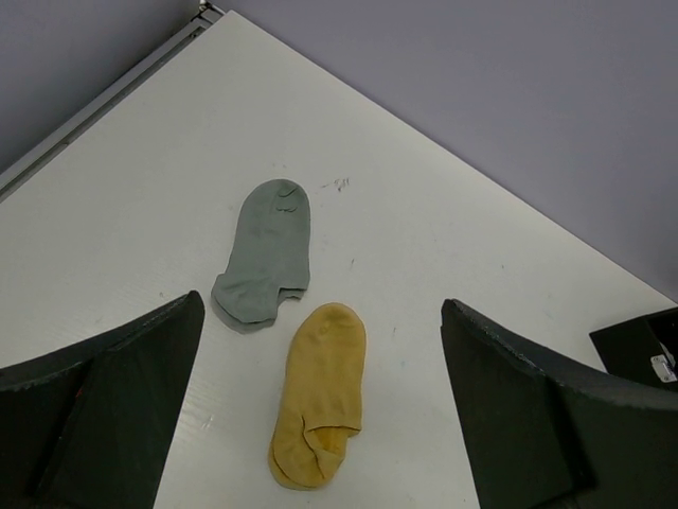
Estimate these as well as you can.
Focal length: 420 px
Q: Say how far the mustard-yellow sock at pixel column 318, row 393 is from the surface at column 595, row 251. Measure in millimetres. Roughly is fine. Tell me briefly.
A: Close to 535 millimeters.
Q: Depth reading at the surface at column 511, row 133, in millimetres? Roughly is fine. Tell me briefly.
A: The depth is 565 millimeters.
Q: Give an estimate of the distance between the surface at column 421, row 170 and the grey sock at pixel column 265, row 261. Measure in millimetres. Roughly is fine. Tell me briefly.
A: roughly 280 millimeters
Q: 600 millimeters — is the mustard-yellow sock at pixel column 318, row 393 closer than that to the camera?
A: Yes.
